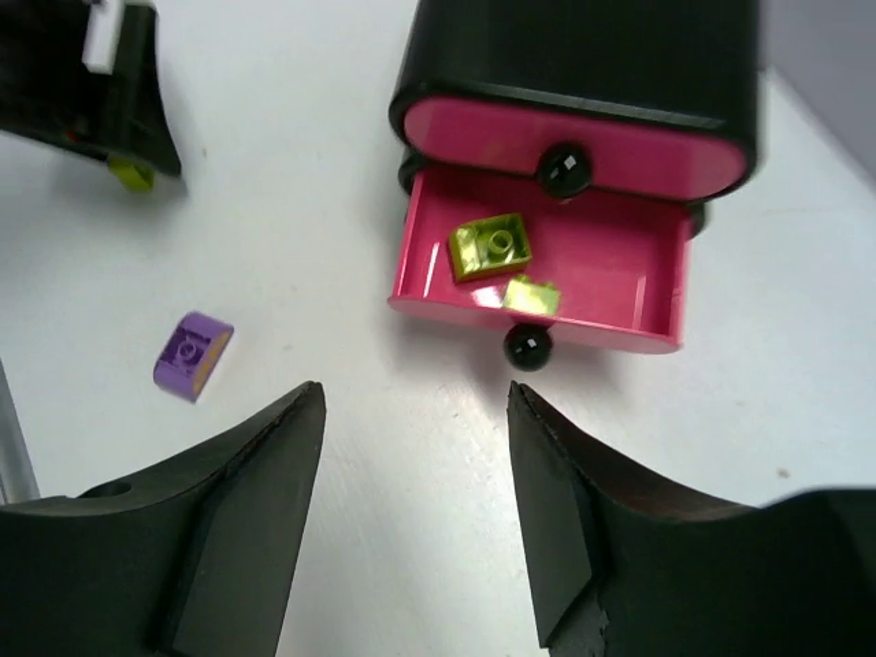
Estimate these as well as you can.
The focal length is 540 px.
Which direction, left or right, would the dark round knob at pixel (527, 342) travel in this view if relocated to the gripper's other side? Left.
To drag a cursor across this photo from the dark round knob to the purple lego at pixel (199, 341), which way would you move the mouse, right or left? Left.
